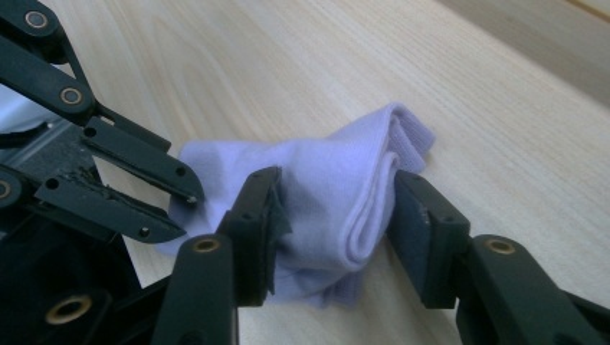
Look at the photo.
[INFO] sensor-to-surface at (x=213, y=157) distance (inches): 4.2
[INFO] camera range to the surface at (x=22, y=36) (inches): 3.5
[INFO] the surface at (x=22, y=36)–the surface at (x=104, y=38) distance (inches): 4.7
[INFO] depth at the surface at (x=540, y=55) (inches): 4.8
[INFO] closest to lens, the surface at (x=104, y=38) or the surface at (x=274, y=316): surface at (x=274, y=316)
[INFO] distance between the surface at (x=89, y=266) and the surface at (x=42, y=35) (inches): 8.4
